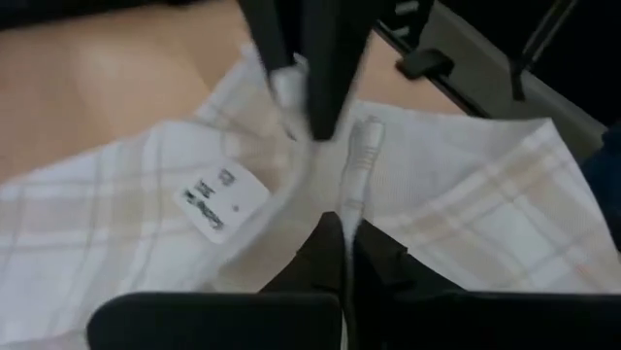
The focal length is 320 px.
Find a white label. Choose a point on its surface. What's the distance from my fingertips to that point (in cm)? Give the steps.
Where the fingertips would meet: at (342, 233), depth ≈ 11.0 cm
White label: at (218, 200), depth ≈ 16.5 cm
Forward = object depth - fingertip depth = 16.5 - 11.0 = 5.5 cm
Right of the fingertips ≈ -6.0 cm
Down from the fingertips ≈ -0.7 cm
Straight-line distance = sqrt(forward^2 + right^2 + down^2) = sqrt(5.5^2 + (-6.0)^2 + (-0.7)^2) = 8.2 cm
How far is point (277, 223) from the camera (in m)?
0.176
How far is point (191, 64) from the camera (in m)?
0.274
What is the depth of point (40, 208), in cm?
18.4
